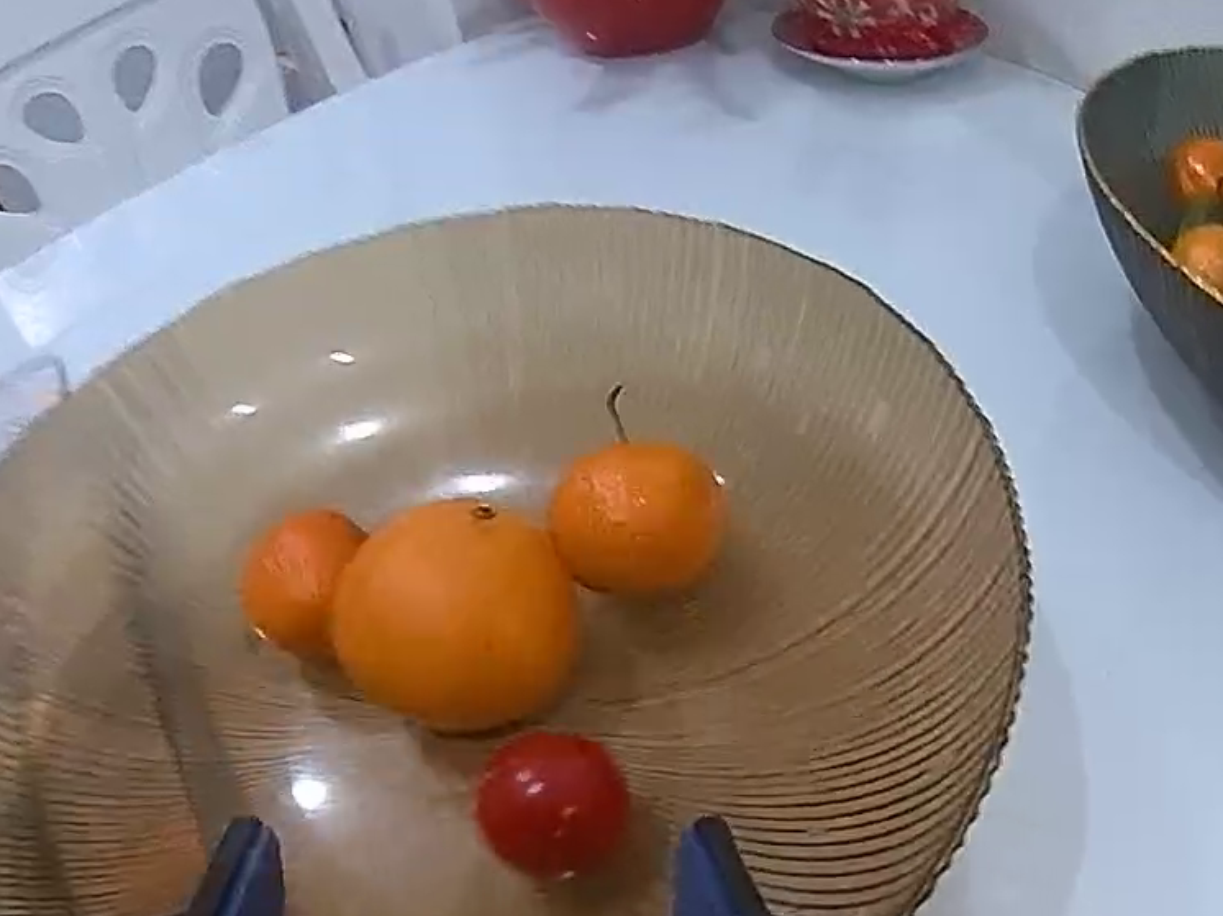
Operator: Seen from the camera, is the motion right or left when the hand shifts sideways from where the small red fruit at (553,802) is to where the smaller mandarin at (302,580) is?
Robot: left
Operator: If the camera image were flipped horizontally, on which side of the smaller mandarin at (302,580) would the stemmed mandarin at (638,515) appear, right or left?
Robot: left
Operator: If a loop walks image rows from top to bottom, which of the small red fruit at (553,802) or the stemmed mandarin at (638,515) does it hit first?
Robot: the stemmed mandarin
